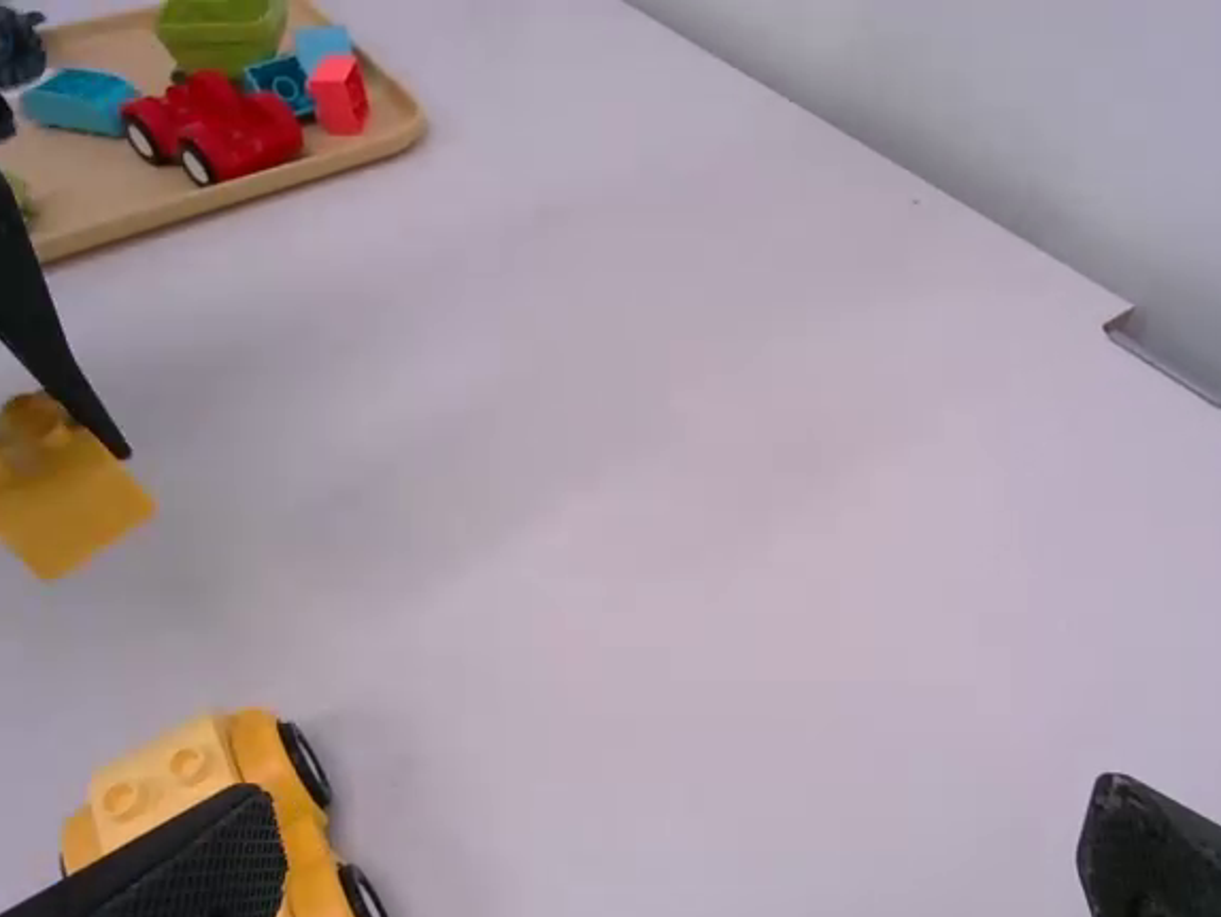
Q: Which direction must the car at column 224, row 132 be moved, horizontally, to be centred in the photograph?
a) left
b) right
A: b) right
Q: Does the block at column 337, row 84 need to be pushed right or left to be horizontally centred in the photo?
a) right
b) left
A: a) right
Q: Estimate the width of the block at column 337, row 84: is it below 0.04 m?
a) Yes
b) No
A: a) Yes
